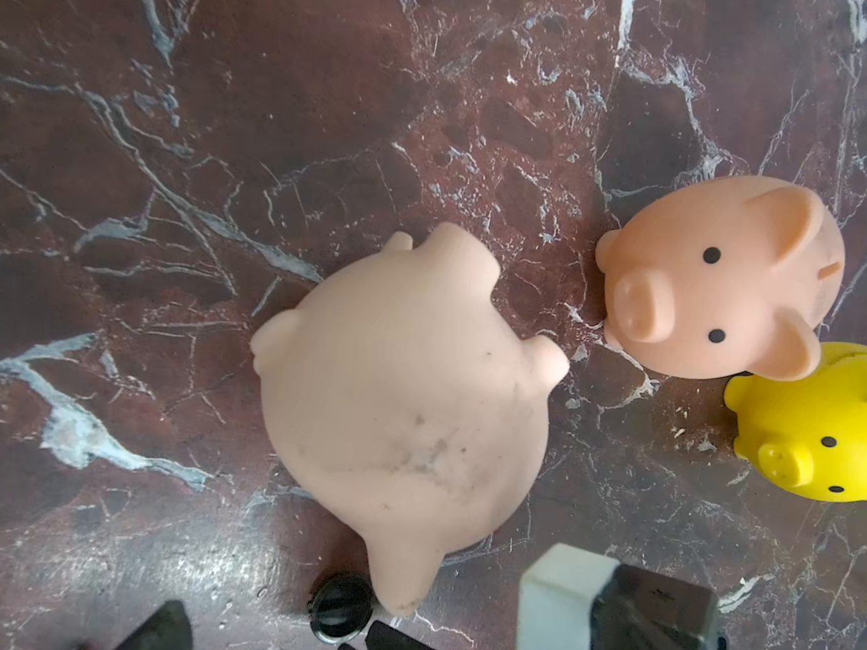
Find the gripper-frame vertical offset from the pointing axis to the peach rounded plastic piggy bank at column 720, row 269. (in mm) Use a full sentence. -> Aligning the fingers with the peach rounded plastic piggy bank at column 720, row 269, as seen in the wrist camera, takes a vertical move of 37 millimetres up.
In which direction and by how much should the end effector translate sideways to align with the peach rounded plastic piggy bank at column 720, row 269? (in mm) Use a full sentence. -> Centering the tool tip on the peach rounded plastic piggy bank at column 720, row 269 calls for a sideways translation of 156 millimetres right.
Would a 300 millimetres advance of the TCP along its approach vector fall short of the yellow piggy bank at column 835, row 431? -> Nope.
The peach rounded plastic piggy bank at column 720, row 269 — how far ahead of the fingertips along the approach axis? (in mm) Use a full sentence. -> Measured along the approach axis, the fingertips are short of the peach rounded plastic piggy bank at column 720, row 269 by 141 millimetres.
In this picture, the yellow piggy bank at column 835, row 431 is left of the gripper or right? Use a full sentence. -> In this image, the yellow piggy bank at column 835, row 431 sits on the gripper's right.
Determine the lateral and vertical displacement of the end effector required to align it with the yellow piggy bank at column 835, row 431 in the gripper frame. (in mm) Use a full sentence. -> To center the yellow piggy bank at column 835, row 431 on the tool axis, the gripper moves 296 millimetres right and 74 millimetres down.
